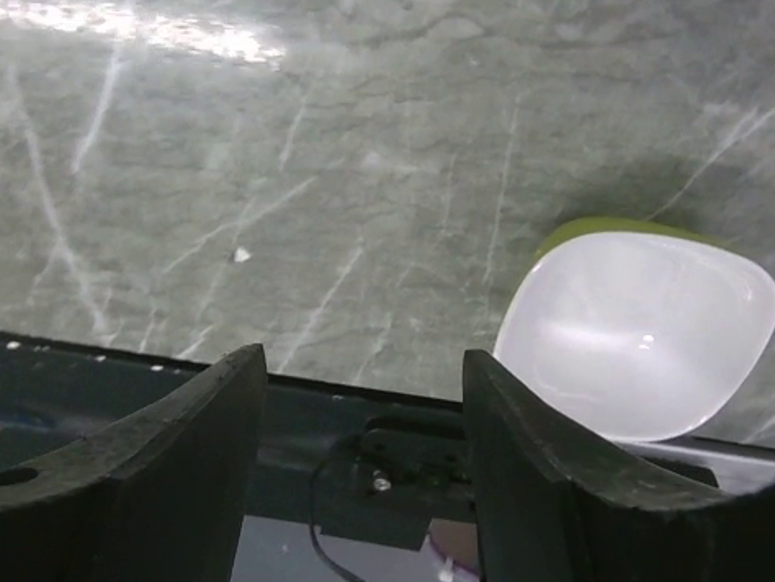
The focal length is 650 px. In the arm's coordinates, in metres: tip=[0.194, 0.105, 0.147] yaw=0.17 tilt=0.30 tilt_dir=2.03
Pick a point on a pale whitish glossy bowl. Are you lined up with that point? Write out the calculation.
Pale whitish glossy bowl: at (640, 335)
Spot straight below the gripper: (404, 138)
Gap right in the image ≈ 0.112 m
Gap up in the image ≈ -0.090 m
Image right, in the arm's axes = (cos(yaw), sin(yaw)) = (cos(0.17), sin(0.17)) = (0.986, 0.169)
Image up, in the arm's axes = (-sin(yaw), cos(yaw)) = (-0.169, 0.986)
Move = gap right × image right + gap up × image up = 0.112 × (0.986, 0.169) + (-0.090) × (-0.169, 0.986) = (0.126, -0.070) m
New position = tip + move = (0.194, 0.105) + (0.126, -0.070) = (0.320, 0.035) m
Length of the move = √(0.126² + (-0.070)²) = 0.144 m
Lined up (within 0.02 m)? 0.144 ≥ 0.02, so no
